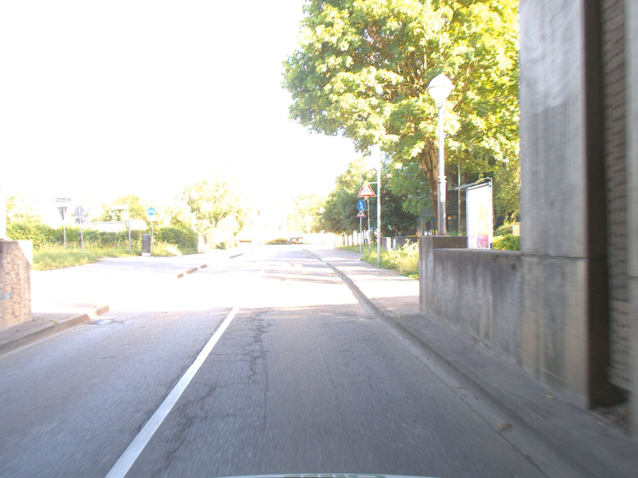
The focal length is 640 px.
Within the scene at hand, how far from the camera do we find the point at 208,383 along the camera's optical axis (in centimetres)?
690

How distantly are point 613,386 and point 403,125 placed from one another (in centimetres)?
1441

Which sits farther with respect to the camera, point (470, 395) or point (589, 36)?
point (470, 395)

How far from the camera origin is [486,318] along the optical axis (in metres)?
8.22

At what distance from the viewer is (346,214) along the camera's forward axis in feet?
181

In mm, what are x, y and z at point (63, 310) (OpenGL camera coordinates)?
(-5532, -1475, -13803)

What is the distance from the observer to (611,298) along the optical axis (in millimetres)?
4994

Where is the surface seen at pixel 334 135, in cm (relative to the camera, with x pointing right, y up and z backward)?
(58, 370, -2408)

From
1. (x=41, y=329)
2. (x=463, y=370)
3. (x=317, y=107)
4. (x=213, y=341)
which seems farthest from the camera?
(x=317, y=107)

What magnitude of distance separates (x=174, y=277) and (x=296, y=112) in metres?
7.40

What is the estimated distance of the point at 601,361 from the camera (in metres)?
5.32

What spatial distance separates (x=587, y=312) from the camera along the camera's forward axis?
17.9 ft

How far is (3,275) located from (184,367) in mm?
4542

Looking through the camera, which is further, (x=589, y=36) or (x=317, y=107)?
(x=317, y=107)

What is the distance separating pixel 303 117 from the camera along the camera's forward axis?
927 inches

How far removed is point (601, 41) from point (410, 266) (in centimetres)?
1941

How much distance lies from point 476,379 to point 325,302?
29.1 feet

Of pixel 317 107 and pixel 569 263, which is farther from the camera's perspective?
pixel 317 107

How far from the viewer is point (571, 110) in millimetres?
5677

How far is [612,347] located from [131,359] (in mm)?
5905

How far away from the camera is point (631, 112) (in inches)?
183

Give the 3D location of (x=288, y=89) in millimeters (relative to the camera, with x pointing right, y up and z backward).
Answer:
(-1003, 4718, -21265)

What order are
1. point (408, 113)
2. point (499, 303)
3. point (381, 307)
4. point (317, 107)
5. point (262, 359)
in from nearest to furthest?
point (499, 303) < point (262, 359) < point (381, 307) < point (408, 113) < point (317, 107)
